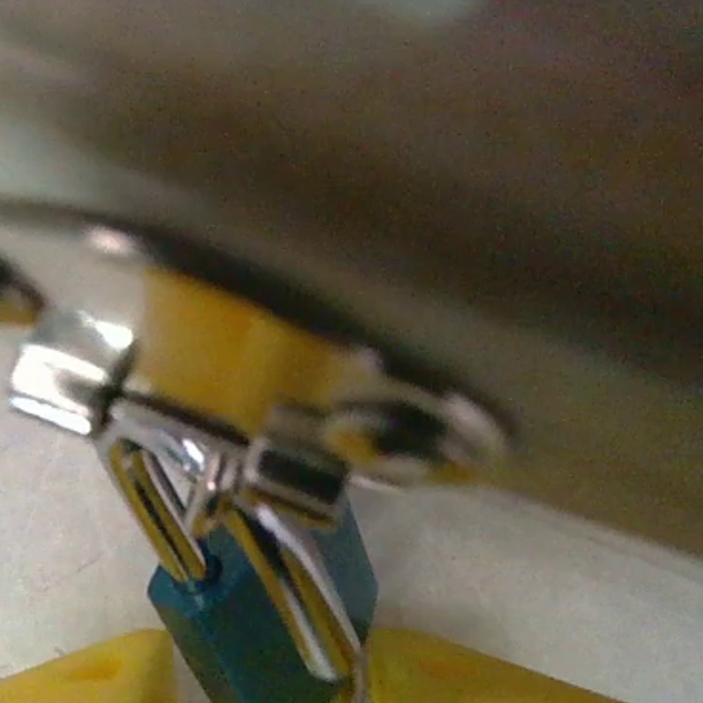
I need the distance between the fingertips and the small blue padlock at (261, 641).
0.4 inches
